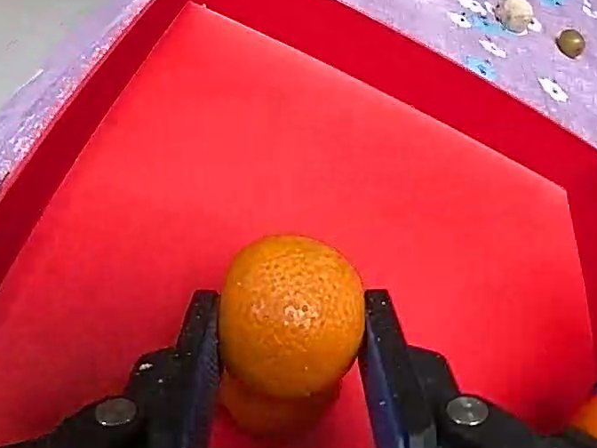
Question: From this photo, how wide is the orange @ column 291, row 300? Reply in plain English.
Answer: I'd say 2.8 cm.

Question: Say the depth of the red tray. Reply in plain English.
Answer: The red tray sits about 21.9 cm away.

